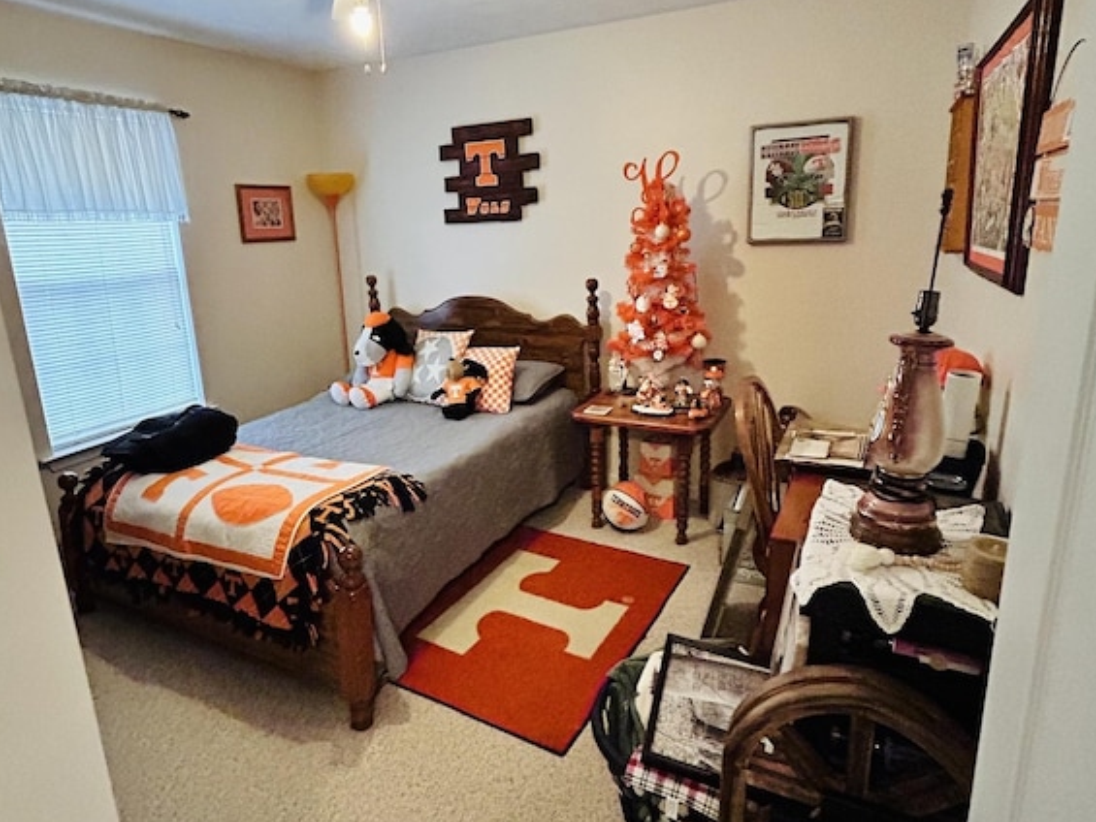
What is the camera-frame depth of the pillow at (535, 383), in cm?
348.6
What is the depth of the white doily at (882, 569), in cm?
102.4
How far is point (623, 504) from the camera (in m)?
3.11
